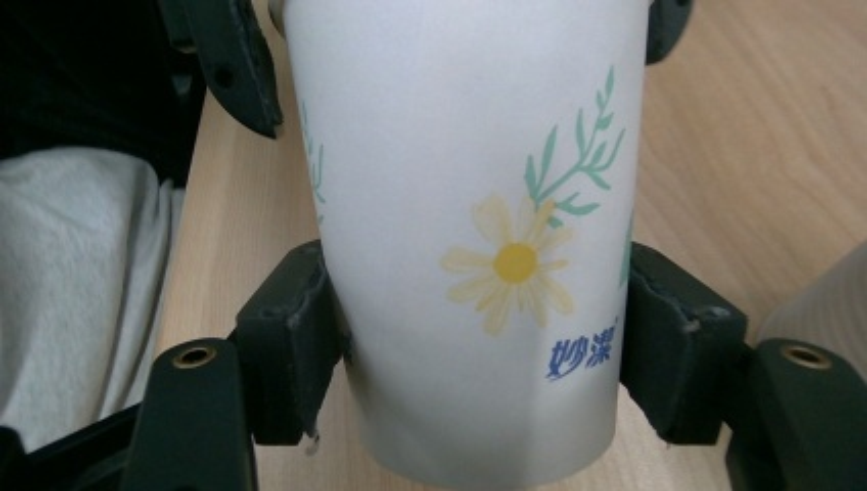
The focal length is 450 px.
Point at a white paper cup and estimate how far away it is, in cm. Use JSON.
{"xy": [471, 97], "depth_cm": 5.8}
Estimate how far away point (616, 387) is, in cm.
8.5
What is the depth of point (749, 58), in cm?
25.0
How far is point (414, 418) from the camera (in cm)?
7.7
